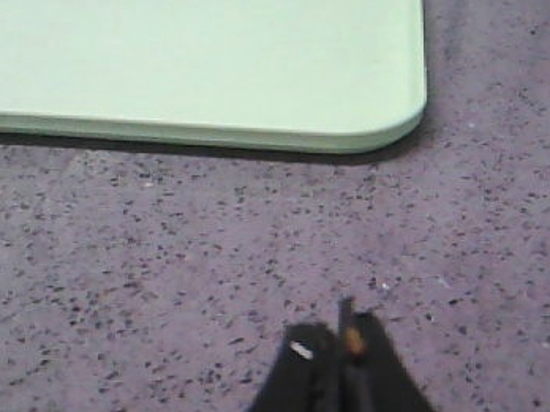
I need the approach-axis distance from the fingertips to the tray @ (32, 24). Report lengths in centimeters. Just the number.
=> 28.2
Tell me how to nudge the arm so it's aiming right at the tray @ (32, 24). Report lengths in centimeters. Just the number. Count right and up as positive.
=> -14.5, +0.3
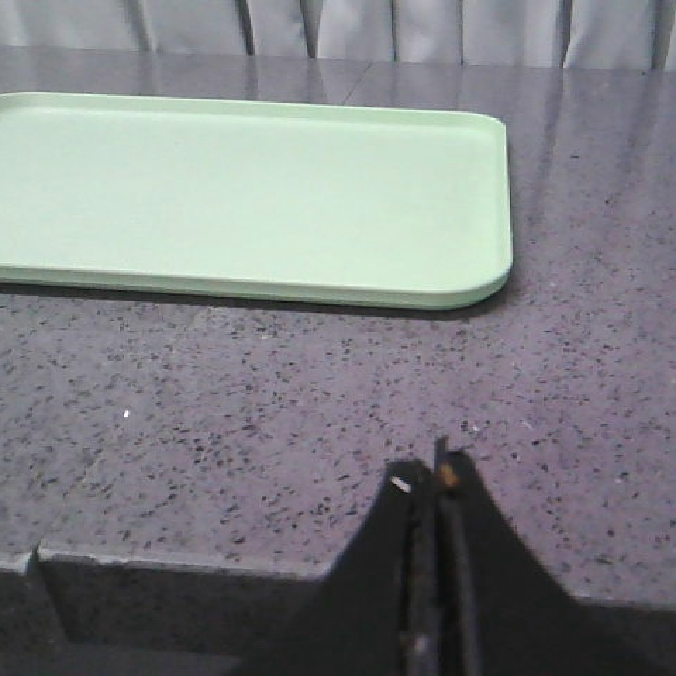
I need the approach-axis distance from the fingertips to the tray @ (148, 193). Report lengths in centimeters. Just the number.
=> 28.2
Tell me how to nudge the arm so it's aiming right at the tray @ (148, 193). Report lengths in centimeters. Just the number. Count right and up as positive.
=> -15.2, +0.3
